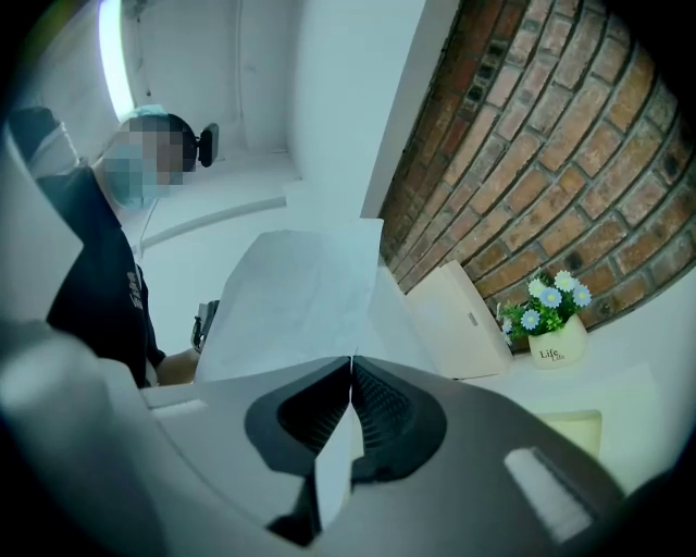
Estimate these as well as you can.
depth at pixel 255,217 (cm) = 104.2
pixel 436,305 camera distance (cm) = 43.3
pixel 374,158 distance to camera (cm) = 42.5
foreground pick, pixel 220,152 vs pixel 443,256 = pixel 443,256
